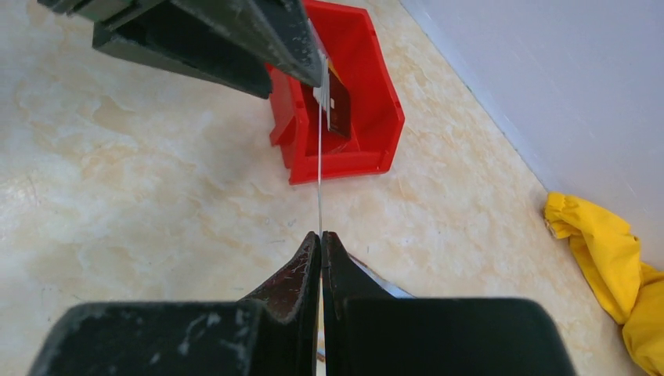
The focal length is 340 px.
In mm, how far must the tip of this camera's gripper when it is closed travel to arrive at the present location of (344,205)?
229

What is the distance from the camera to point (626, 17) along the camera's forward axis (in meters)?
0.40

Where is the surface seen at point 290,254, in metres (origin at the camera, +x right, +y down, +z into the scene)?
(-0.041, 0.063, 0.332)

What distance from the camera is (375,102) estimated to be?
14.69 inches

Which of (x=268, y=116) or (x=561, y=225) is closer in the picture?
(x=268, y=116)

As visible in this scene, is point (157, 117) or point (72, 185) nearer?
point (72, 185)

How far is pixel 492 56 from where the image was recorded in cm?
52.9

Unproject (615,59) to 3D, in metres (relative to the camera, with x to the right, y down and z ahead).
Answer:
(0.365, -0.169, 0.431)

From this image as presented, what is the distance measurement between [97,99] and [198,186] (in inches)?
4.56

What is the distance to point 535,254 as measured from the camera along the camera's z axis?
0.50m

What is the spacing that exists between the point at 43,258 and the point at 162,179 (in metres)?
0.10

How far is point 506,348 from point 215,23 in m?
0.12

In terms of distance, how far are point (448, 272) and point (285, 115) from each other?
269 mm

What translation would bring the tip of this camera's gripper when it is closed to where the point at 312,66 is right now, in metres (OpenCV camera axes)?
(-0.005, -0.078, 0.009)

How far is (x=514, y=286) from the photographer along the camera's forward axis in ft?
1.50

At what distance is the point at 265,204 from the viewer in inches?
13.23

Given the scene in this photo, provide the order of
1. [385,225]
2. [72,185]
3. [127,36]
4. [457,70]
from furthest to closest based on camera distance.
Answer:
[457,70]
[385,225]
[72,185]
[127,36]

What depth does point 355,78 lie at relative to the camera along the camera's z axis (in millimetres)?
397

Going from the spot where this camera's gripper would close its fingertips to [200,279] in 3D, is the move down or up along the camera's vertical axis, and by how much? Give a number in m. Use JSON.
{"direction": "down", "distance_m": 0.056}

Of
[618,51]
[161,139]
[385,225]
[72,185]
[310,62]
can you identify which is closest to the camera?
[310,62]

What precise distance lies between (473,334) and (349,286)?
0.06m

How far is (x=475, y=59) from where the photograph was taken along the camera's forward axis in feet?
1.81

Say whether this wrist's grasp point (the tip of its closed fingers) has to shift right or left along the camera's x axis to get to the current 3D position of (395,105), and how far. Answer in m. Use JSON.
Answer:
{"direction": "right", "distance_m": 0.068}

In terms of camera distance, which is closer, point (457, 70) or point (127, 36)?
point (127, 36)

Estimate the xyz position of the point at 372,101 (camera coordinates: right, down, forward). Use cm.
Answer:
(4.4, -9.9, 37.6)

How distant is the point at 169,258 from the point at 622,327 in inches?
26.49

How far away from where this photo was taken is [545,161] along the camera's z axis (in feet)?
1.86
